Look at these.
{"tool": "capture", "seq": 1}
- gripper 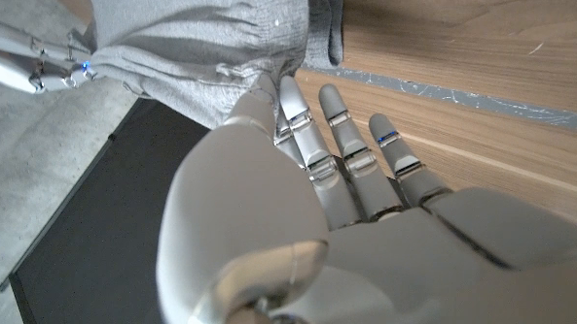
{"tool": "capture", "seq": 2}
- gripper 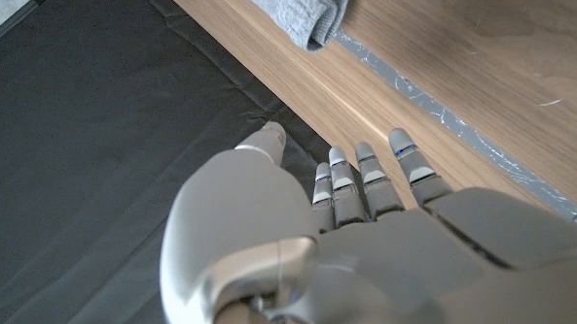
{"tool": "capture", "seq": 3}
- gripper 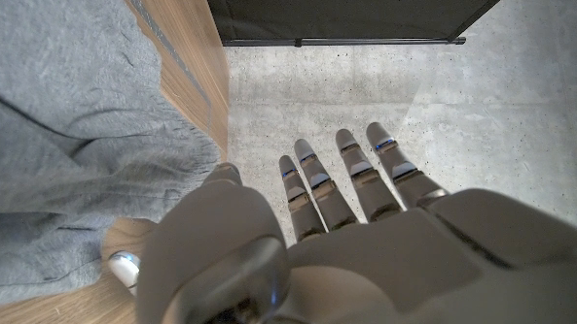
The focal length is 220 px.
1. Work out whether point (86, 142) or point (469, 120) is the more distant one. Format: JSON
{"answer": "point (469, 120)"}
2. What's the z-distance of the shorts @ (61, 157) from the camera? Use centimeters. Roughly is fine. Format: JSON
{"answer_cm": 18}
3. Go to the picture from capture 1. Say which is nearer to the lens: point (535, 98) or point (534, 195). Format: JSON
{"answer": "point (535, 98)"}
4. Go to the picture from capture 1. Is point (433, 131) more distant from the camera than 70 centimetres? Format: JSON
{"answer": false}
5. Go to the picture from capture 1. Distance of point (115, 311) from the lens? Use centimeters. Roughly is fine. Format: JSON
{"answer_cm": 54}
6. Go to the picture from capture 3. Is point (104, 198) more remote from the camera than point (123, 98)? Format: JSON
{"answer": false}
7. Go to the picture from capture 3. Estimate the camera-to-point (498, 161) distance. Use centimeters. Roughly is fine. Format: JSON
{"answer_cm": 89}
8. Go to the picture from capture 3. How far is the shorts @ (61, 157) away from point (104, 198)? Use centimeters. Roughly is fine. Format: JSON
{"answer_cm": 5}
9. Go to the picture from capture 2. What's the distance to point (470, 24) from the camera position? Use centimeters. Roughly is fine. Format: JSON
{"answer_cm": 16}
